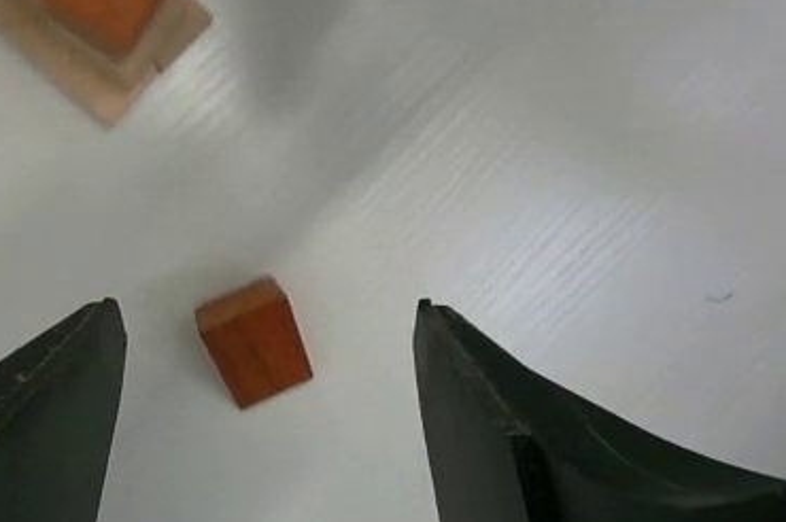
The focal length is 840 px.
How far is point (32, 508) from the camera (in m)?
0.10
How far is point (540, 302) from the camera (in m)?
0.31
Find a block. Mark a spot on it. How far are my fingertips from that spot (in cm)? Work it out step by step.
Where the fingertips would meet: pixel (263, 317), depth ≈ 14.9 cm
Block: pixel (247, 327), depth ≈ 26.5 cm
Ahead = object depth - fingertip depth = 26.5 - 14.9 = 11.6 cm
Right of the fingertips ≈ -1.0 cm
Down from the fingertips ≈ 1.8 cm
Straight-line distance = √(ahead² + right² + down²) = √(11.6² + (-1.0)² + 1.8²) = 11.8 cm
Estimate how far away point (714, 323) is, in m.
0.33
